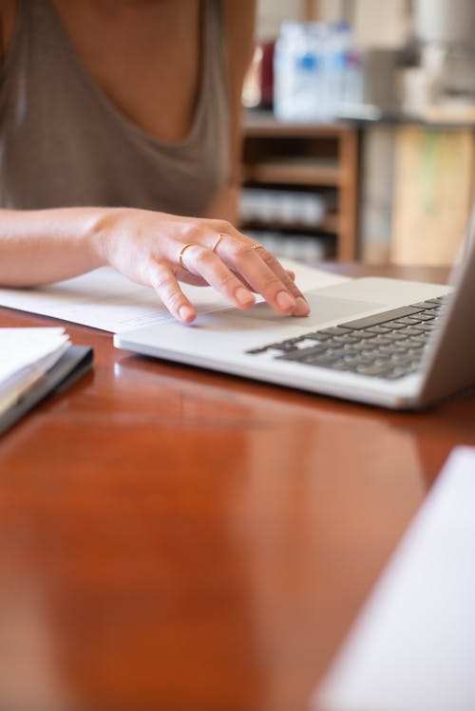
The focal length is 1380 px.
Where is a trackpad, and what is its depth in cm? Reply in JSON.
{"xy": [316, 311], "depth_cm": 105.7}
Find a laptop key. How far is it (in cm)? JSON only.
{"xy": [381, 317], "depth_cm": 102.4}
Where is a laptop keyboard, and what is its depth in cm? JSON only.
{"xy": [368, 342], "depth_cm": 95.4}
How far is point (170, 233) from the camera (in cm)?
108.0
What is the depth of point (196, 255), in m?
1.044
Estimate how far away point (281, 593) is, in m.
0.686
